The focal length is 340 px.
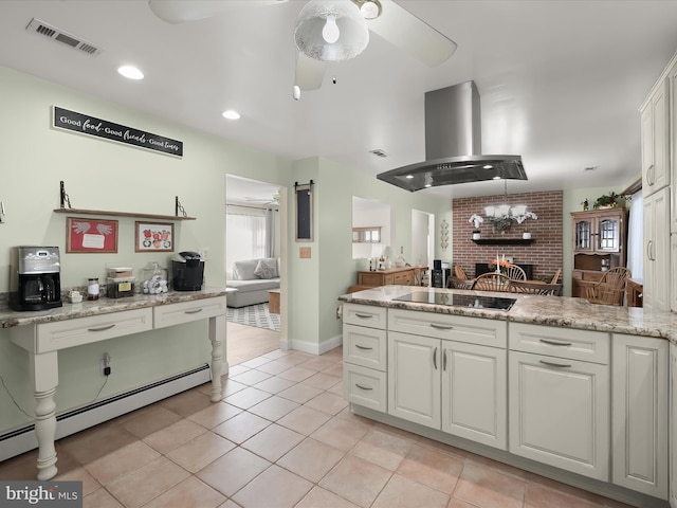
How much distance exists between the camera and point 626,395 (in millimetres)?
1614

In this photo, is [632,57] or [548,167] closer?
[632,57]

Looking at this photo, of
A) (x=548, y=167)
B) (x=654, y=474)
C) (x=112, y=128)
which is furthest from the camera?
(x=548, y=167)

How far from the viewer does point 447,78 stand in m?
2.21

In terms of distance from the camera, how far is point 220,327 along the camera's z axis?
2844mm

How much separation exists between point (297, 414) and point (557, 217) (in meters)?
6.41

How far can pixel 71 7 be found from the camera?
5.08 feet

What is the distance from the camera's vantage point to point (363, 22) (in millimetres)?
1096

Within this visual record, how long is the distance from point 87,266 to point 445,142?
2.70 m

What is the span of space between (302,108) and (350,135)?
76cm

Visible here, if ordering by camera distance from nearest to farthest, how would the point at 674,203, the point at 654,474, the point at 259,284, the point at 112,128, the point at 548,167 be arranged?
1. the point at 654,474
2. the point at 674,203
3. the point at 112,128
4. the point at 548,167
5. the point at 259,284

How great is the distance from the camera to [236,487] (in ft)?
5.88

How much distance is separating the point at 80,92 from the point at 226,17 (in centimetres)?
148

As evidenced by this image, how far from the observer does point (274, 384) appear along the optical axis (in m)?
3.11

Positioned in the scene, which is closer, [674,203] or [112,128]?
[674,203]

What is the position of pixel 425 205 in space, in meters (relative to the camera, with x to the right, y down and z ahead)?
(1.84, -1.01, 7.17)

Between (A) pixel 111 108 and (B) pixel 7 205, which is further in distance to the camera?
(A) pixel 111 108

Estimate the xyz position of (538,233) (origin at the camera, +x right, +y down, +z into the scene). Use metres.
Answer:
(4.01, -0.41, 6.81)

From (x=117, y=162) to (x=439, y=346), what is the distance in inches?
105

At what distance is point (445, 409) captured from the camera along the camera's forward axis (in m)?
2.10

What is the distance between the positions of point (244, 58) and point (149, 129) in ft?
4.26

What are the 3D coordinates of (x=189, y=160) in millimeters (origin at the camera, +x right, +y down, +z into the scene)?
(-1345, -847, 3078)

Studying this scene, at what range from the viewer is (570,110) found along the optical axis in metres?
2.74
